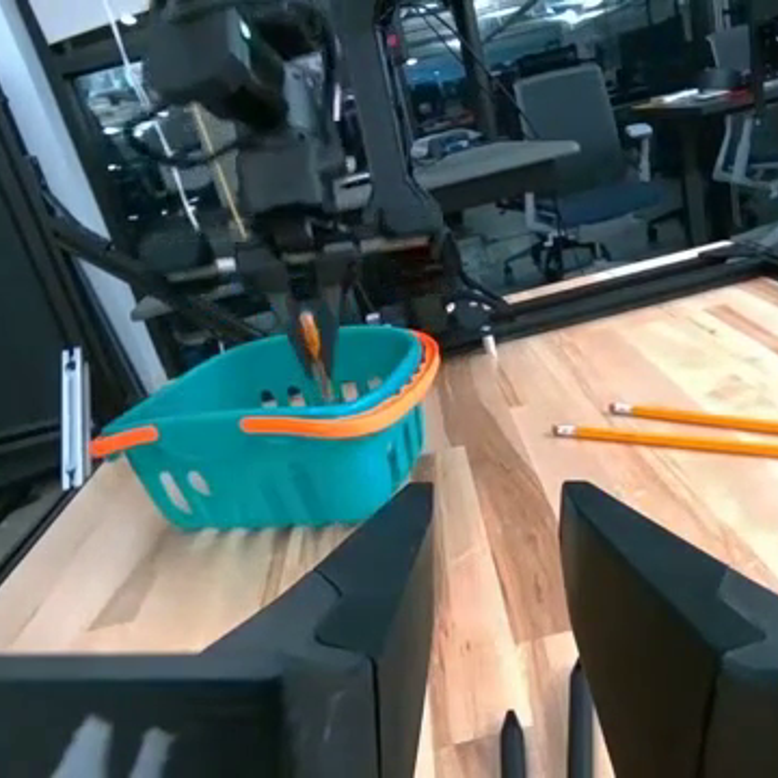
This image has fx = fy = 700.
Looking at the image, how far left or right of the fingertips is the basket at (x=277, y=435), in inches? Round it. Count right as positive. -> -4
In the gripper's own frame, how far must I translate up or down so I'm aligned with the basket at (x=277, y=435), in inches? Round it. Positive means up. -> -5
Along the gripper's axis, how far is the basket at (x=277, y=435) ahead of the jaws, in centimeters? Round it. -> 32
